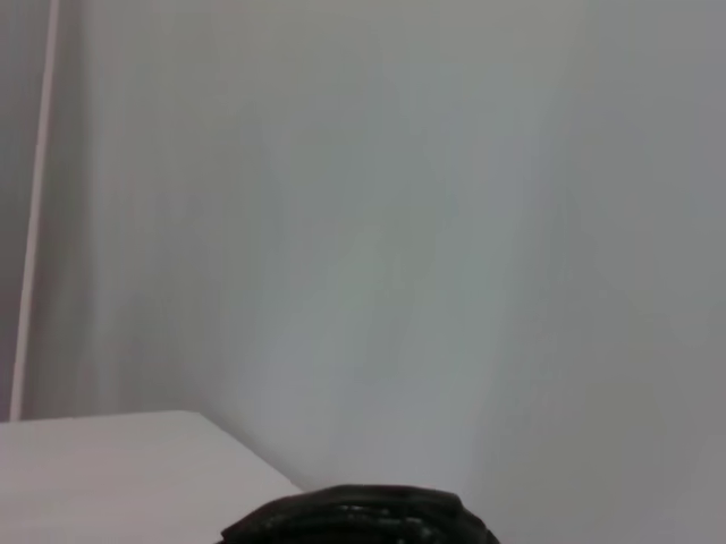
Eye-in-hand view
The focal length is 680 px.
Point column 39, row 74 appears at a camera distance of 141 cm.
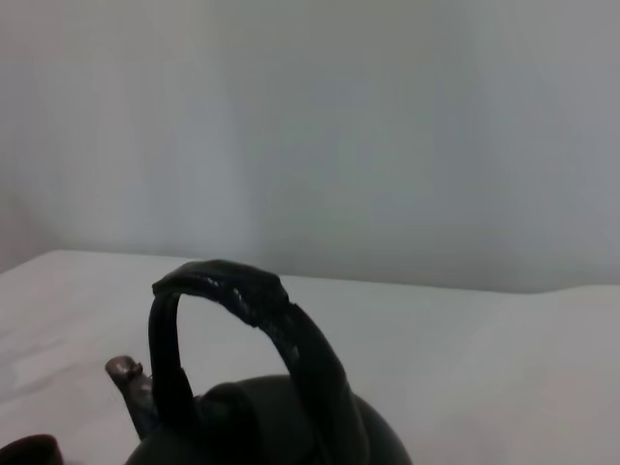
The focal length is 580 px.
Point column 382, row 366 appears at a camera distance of 40 cm.
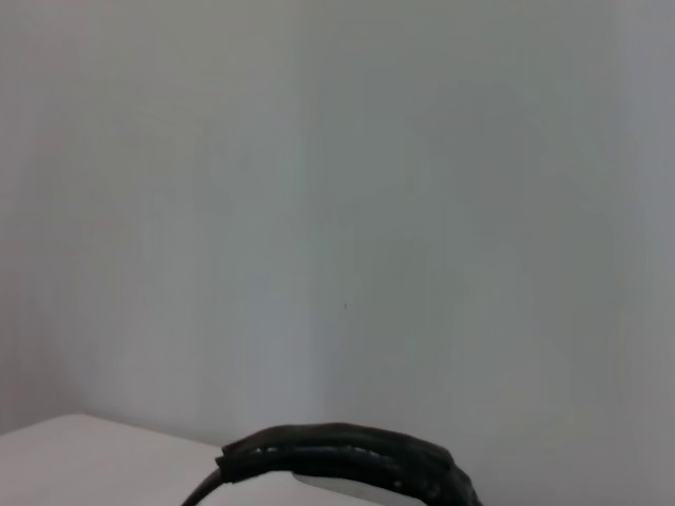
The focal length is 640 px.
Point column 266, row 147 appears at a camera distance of 58 cm.
